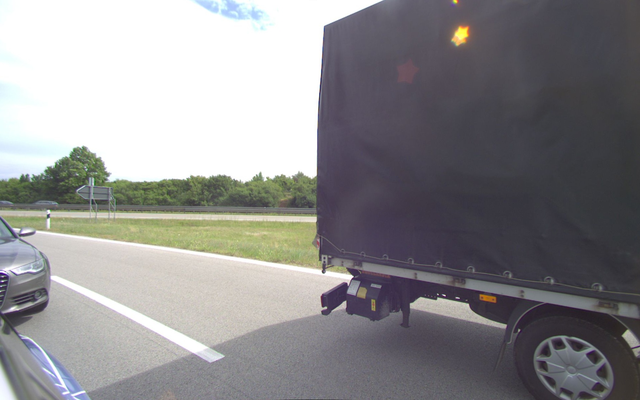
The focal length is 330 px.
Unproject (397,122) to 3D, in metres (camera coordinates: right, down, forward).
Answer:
(0.69, -0.62, 2.81)

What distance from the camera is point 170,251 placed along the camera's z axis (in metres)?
10.4

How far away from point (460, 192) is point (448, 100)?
694 millimetres

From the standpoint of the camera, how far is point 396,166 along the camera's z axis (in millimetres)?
2783

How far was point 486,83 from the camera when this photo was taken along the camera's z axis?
2.35m

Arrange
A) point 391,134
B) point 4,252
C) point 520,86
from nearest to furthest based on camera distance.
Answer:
point 520,86, point 391,134, point 4,252

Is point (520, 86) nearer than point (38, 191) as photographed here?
Yes

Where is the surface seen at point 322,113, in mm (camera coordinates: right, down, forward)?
(72, -834, 3339)

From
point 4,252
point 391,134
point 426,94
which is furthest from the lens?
point 4,252

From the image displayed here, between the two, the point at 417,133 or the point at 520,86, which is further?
the point at 417,133

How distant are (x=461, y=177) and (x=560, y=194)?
603 mm

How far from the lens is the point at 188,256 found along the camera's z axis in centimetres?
933

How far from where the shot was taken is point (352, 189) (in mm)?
3089

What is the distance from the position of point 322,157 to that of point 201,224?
84.5 ft

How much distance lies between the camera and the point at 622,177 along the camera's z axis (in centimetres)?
191

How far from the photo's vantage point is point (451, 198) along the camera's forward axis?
2508mm

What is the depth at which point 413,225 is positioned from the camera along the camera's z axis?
2668mm

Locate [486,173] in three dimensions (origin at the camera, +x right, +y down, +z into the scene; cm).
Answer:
(122, -17, 236)

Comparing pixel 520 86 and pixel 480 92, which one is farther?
pixel 480 92

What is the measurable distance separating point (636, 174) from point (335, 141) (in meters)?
2.19

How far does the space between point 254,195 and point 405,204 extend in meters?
57.8

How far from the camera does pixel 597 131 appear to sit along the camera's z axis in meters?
1.98

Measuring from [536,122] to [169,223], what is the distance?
95.0 ft
